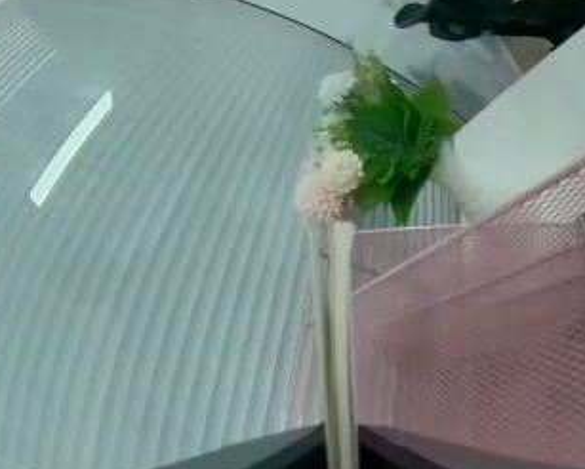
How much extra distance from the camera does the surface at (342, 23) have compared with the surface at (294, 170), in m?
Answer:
Roughly 0.267 metres
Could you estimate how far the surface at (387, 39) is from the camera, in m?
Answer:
Roughly 0.776 metres
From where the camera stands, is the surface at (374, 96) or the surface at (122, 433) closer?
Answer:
The surface at (122, 433)
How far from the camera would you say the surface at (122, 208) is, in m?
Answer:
Roughly 0.356 metres
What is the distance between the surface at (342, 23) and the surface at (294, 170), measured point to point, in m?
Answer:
Roughly 0.564 metres
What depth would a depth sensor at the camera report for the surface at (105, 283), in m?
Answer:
Roughly 0.311 metres
